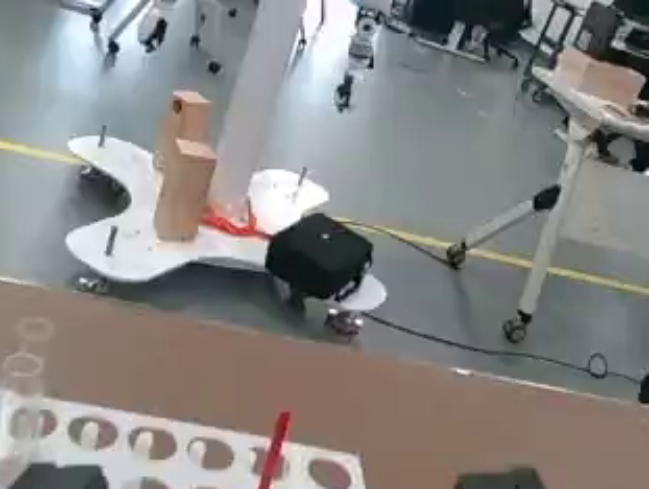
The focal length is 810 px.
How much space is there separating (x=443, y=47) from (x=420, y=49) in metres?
0.313

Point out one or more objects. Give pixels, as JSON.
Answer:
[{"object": "clear tube", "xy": [23, 389]}, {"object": "rack", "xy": [115, 477]}]

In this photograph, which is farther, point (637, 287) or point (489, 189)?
point (489, 189)

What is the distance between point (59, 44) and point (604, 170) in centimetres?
244.2

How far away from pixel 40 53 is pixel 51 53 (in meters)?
0.058

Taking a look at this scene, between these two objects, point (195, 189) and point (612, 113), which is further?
point (612, 113)

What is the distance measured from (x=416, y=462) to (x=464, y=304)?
2029mm

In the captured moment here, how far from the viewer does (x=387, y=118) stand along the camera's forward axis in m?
4.269

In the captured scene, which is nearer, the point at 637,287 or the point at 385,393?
the point at 385,393

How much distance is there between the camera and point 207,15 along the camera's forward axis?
4.875 metres

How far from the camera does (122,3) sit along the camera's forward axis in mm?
4486

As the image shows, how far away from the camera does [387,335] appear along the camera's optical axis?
2.258 m

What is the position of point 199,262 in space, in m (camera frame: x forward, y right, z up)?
(2.072, -0.319, -0.044)

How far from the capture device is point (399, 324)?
2.340 metres

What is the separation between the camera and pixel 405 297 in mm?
2500

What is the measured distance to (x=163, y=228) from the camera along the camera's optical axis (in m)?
2.085

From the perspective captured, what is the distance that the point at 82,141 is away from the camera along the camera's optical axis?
2469 mm

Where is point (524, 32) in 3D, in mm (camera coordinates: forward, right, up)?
(6797, 1705, 1807)
